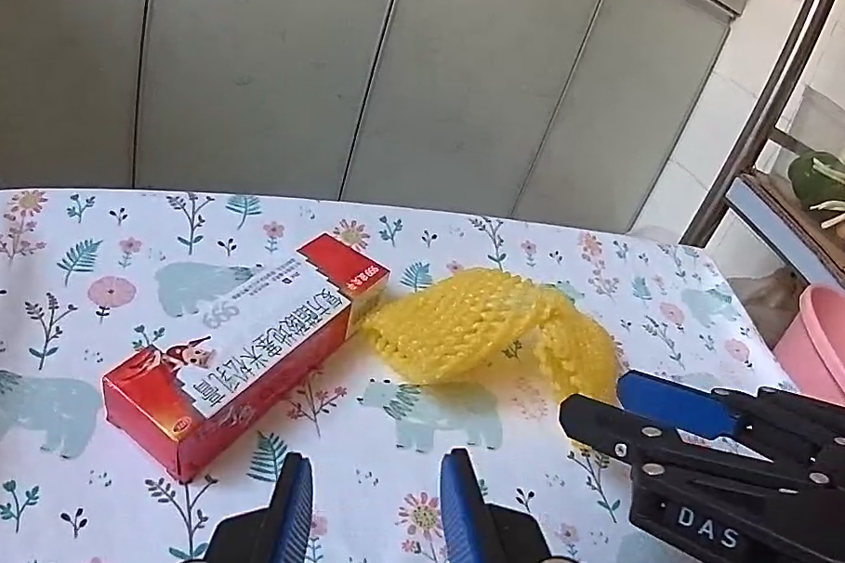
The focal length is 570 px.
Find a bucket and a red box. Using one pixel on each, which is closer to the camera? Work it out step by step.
Bucket: at (820, 346), depth ≈ 33.9 cm
Red box: at (195, 392), depth ≈ 19.0 cm
Comparison: 19.0 < 33.9
Answer: red box
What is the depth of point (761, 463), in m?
0.144
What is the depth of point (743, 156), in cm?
64.2
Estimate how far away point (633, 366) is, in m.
0.312
